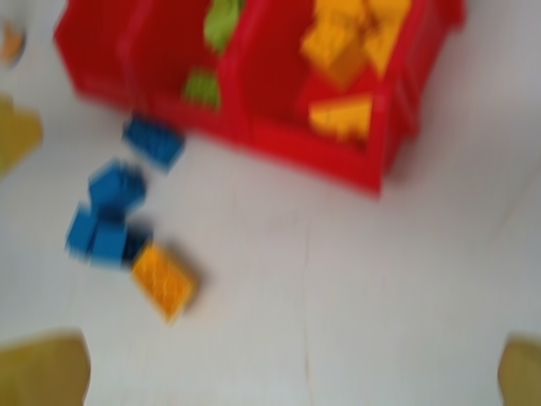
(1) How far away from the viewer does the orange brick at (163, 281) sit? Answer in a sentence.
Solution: The camera is separated from the orange brick at (163, 281) by 13.7 inches.
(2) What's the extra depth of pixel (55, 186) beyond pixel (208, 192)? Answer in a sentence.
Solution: Along the viewing axis, pixel (55, 186) lies beyond pixel (208, 192) by 4.5 inches.
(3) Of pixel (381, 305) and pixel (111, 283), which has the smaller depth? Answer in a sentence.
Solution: Comparing how far pixel (381, 305) and pixel (111, 283) are from the camera, the nearer is pixel (381, 305).
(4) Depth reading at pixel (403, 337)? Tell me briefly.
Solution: The range from the camera to pixel (403, 337) is 10.2 inches.
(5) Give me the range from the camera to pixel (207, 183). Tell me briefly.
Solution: The camera is separated from pixel (207, 183) by 14.7 inches.
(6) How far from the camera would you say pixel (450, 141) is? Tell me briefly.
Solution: In camera coordinates, pixel (450, 141) has a depth of 11.0 inches.
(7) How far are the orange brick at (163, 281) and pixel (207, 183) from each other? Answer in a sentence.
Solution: Pixel (207, 183) lies at a distance from the orange brick at (163, 281) of about 3.6 inches.
